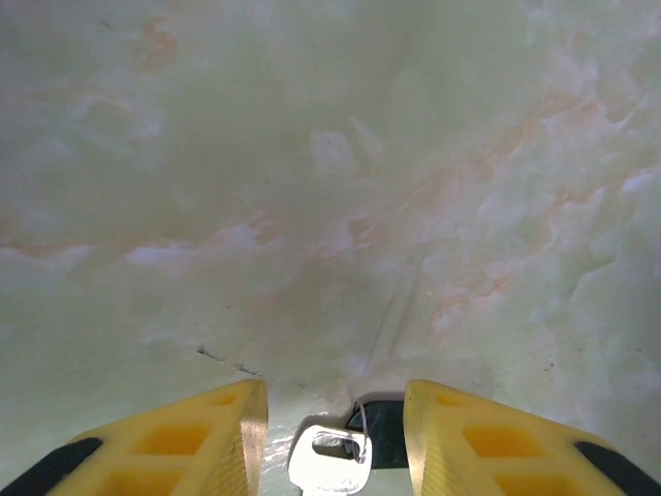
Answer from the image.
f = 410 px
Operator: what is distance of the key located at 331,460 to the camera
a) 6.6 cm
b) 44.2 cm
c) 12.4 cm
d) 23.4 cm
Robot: c
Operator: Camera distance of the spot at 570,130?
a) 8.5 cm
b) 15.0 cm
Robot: b
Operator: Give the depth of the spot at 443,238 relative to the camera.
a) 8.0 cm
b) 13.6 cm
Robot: b
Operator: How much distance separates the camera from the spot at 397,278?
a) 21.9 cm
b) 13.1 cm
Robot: b
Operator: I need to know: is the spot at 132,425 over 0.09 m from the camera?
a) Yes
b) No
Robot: b
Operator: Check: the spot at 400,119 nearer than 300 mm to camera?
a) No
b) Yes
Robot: b
